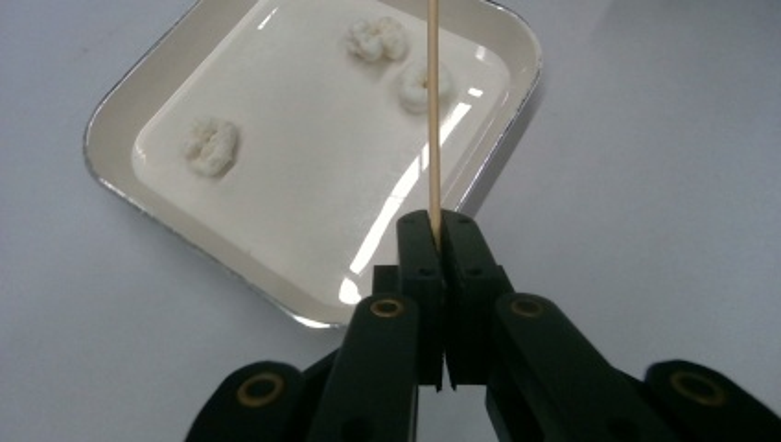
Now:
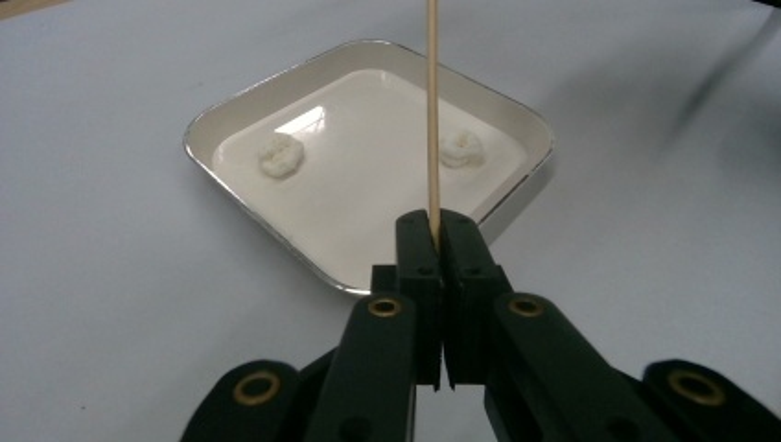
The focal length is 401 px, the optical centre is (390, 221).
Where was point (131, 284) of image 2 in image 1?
[92, 346]
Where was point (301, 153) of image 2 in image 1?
[233, 136]
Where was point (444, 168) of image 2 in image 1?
[409, 117]
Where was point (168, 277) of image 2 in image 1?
[129, 329]
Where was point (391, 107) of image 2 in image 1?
[331, 35]
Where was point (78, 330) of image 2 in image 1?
[55, 410]
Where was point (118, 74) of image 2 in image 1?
out of view
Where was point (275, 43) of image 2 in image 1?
out of view
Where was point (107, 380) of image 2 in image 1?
out of view
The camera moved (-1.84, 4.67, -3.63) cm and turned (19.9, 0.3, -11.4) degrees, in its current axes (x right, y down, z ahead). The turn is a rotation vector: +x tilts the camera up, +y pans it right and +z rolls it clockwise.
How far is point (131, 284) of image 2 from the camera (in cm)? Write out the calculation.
Same point in image 1: (92, 346)
Lens distortion: small
Without the rotation = (92, 346) rotated by (-19.9, -0.3, 11.4) degrees = (2, 446)
Disparity in y = 446 - 284 = 162 px
Pixels from centre = 446 - 221 = 225 px
Depth = (focal length × move down - pixels from centre × move ahead) / disparity = (401 × 4.67 - 225 × (-3.63)) / 162 = (1872.67 - (-816.75)) / 162 = 2689.42 / 162 = 16.6 cm
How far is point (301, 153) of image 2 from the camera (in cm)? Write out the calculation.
Same point in image 1: (233, 136)
Lens distortion: small
Without the rotation = (233, 136) rotated by (-19.9, -0.3, 11.4) degrees = (240, 247)
Disparity in y = 247 - 153 = 94 px
Pixels from centre = 247 - 221 = 26 px
Depth = (focal length × move down - pixels from centre × move ahead) / disparity = (401 × 4.67 - 26 × (-3.63)) / 94 = (1872.67 - (-94.38)) / 94 = 1967.05 / 94 = 20.9 cm
